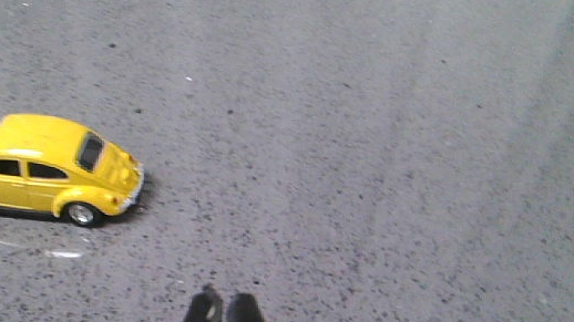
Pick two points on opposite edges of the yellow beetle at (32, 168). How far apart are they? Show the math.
Actual size ≈ 4.8 cm
Edge pixels: (27, 209), (39, 114)
Size in pixels = √((39 - 27)² + (209 - 114)²) = 96 px
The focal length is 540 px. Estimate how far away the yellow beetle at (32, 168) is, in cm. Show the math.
Distance = focal length × actual size / size in pixels = 540 × 4.8 / 96 = 27.0 cm
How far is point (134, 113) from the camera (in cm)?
35.0
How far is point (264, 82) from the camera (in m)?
0.386
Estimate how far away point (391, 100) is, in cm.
37.5
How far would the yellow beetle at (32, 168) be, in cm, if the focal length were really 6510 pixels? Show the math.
Distance = focal length × actual size / size in pixels = 6510 × 4.8 / 96 = 325.5 cm
